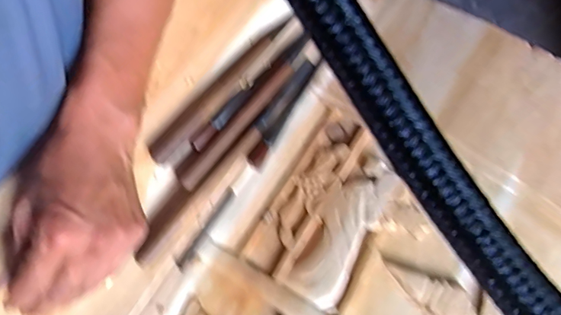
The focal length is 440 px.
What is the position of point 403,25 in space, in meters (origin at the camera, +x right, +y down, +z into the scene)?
(0.131, -0.141, 0.469)

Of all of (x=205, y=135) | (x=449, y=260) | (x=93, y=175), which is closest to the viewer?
(x=93, y=175)

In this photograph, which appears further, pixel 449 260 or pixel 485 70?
pixel 485 70

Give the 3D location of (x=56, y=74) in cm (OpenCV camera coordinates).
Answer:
(-15.9, -5.9, 31.2)

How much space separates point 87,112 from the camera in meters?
0.340

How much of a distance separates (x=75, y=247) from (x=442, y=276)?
28.8 cm

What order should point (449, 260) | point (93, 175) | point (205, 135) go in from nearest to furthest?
point (93, 175), point (449, 260), point (205, 135)

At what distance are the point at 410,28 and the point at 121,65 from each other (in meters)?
0.295

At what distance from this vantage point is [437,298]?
364 mm

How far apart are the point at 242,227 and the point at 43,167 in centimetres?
17.1

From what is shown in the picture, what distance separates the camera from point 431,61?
1.468ft

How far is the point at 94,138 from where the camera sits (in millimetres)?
339

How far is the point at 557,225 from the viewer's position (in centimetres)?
38.4

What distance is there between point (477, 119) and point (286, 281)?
231 millimetres

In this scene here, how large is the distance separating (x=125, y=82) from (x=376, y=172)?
0.761 feet

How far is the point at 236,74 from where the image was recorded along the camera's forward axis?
43.7 centimetres

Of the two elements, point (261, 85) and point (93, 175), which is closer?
point (93, 175)

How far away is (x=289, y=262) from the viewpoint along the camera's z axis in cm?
38.4

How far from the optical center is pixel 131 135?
0.361 meters

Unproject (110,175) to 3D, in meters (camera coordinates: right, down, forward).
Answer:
(-0.131, 0.014, 0.339)

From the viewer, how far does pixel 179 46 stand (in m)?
0.433

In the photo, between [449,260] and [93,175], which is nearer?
[93,175]

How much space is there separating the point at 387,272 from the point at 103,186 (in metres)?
0.241
